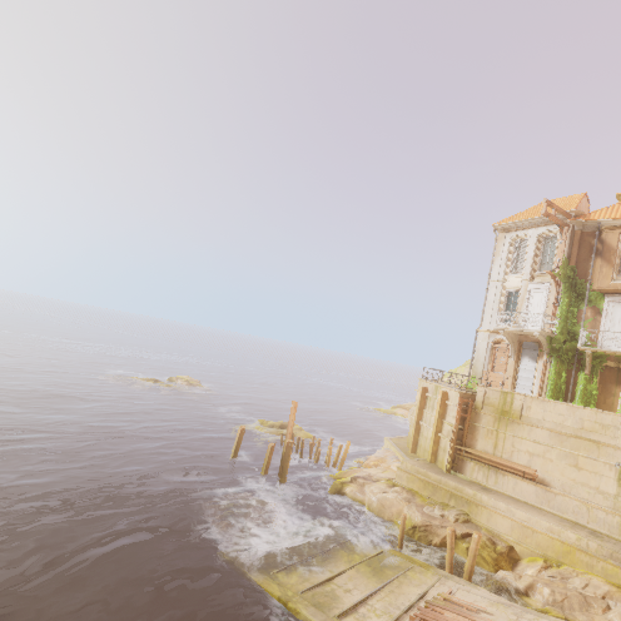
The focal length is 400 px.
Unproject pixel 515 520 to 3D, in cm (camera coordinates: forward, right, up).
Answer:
(1856, 1023, -1050)

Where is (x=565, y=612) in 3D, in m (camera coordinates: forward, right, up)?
(14.45, 10.17, -12.09)

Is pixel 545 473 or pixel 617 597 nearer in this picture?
pixel 617 597

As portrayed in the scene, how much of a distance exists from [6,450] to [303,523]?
19322 millimetres

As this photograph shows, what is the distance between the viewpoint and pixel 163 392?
5350 centimetres

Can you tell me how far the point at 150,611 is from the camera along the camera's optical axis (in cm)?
1367

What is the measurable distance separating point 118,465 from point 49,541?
975cm

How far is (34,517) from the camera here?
738 inches

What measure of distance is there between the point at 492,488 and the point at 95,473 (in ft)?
76.8

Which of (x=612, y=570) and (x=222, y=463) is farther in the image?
(x=222, y=463)

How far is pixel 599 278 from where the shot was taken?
23.8 meters

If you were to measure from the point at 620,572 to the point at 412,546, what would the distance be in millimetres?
9110

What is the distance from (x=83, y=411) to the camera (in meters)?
38.6

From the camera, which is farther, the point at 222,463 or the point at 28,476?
the point at 222,463

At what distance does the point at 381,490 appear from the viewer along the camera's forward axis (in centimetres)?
2356

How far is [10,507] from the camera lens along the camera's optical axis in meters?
19.3

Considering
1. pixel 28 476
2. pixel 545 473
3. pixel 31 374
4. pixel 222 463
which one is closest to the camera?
pixel 545 473

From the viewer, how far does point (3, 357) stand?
2397 inches

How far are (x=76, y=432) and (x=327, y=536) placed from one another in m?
22.7

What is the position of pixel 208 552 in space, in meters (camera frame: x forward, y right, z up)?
(17.79, -4.52, -10.95)

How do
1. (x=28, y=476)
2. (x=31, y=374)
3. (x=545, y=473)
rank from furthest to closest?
1. (x=31, y=374)
2. (x=28, y=476)
3. (x=545, y=473)

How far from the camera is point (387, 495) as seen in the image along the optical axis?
22835 mm

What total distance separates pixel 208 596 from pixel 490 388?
1808cm
